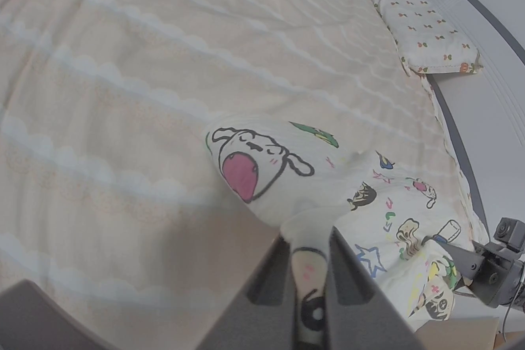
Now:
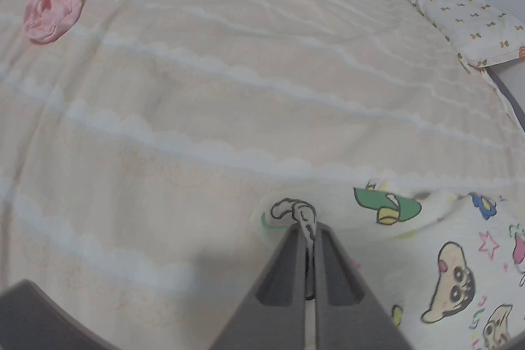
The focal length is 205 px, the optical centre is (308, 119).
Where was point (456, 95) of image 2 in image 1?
[382, 91]
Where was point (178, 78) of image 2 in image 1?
[145, 38]
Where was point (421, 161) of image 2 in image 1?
[329, 133]
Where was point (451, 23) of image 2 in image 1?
[403, 29]
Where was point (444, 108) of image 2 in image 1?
[366, 98]
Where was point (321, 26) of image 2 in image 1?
[272, 11]
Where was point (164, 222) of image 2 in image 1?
[124, 140]
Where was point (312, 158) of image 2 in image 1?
[237, 113]
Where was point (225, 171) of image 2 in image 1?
[171, 111]
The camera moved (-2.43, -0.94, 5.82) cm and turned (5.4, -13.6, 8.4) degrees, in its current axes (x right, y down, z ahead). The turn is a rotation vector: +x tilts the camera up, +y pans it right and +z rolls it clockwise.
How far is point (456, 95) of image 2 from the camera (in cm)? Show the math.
Same point in image 1: (382, 91)
Lens distortion: too large to triangulate
Estimated depth ~ 34.0 cm
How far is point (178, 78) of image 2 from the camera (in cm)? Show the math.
Same point in image 1: (145, 38)
Lens distortion: too large to triangulate
Estimated depth ~ 14.4 cm
